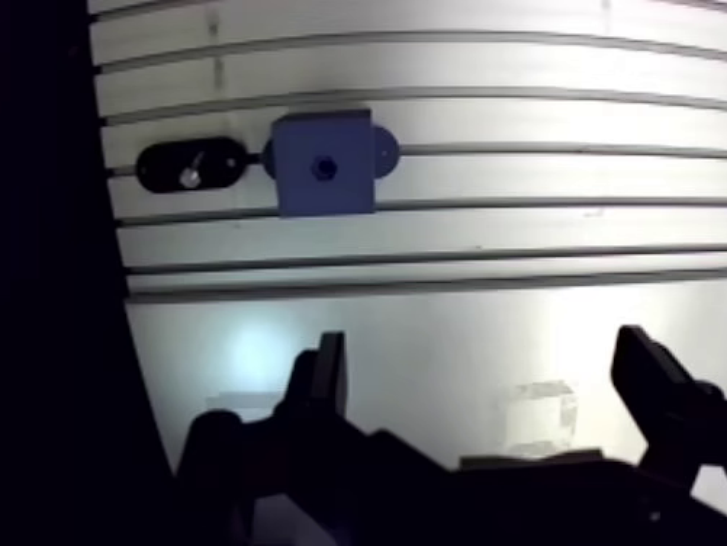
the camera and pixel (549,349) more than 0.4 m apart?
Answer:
yes
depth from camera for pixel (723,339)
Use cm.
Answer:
approximately 52.6 cm
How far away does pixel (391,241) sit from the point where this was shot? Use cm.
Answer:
approximately 50.7 cm
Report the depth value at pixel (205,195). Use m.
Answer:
approximately 0.494 m
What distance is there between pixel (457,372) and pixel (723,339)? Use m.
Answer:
approximately 0.309 m
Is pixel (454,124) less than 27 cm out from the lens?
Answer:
no
